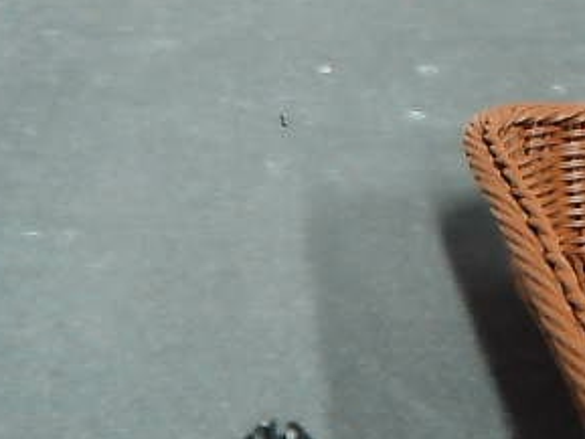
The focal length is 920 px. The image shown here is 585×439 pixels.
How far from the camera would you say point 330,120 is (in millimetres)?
518

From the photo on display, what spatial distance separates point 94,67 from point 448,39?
0.791 ft

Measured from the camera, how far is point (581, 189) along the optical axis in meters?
0.385

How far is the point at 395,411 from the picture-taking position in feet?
1.022

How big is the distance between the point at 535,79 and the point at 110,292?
33.1cm

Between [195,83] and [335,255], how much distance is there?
0.648ft

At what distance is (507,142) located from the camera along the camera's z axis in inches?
14.60

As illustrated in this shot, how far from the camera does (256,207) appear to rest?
0.430 meters

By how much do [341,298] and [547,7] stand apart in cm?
42.1

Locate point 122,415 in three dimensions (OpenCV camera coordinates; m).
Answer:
(-0.057, 0.066, 0.304)

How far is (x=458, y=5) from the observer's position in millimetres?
701

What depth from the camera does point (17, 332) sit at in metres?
0.339

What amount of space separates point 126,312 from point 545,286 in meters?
0.163

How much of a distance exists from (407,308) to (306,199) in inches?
3.74

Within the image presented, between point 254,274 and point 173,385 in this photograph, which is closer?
point 173,385

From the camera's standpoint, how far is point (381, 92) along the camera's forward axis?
0.556 meters

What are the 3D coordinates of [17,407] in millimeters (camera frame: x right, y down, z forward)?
(-92, 63, 304)

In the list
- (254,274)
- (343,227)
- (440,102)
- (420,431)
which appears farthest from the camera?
(440,102)

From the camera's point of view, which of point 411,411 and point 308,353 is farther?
point 308,353

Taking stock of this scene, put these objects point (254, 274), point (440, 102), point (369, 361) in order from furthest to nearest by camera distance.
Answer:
1. point (440, 102)
2. point (254, 274)
3. point (369, 361)

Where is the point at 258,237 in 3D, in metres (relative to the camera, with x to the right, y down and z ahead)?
(-0.015, 0.008, 0.407)

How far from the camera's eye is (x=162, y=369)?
0.326m

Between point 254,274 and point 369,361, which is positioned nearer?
point 369,361
